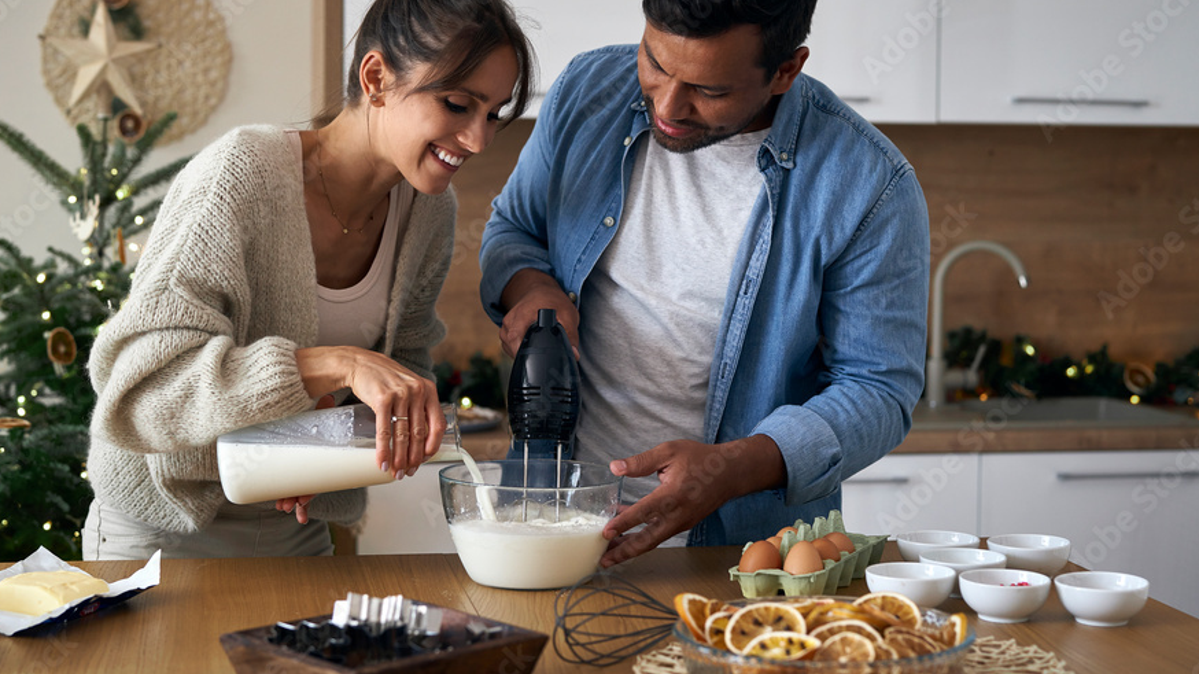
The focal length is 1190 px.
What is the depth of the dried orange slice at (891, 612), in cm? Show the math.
Edge pixels: (853, 604), (921, 612)
Physical size ≈ 5.9 cm
Size in pixels = √((921 - 853)² + (612 - 604)²) = 68 px
Distance = focal length · physical size / size in pixels = 1190 · 5.9 / 68 = 103.2 cm
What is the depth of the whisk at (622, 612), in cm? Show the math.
Edge pixels: (555, 618), (677, 618)
Physical size ≈ 11.8 cm
Size in pixels = 677 - 555 = 122 px
Distance = focal length · physical size / size in pixels = 1190 · 11.8 / 122 = 115.1 cm
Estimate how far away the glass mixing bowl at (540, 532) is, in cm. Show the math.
Edge pixels: (443, 505), (619, 505)
Physical size ≈ 18.4 cm
Size in pixels = 619 - 443 = 176 px
Distance = focal length · physical size / size in pixels = 1190 · 18.4 / 176 = 124.4 cm
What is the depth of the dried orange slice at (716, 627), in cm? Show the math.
Edge pixels: (724, 605), (716, 648)
Physical size ≈ 3.7 cm
Size in pixels = √((724 - 716)² + (648 - 605)²) = 44 px
Distance = focal length · physical size / size in pixels = 1190 · 3.7 / 44 = 100.1 cm
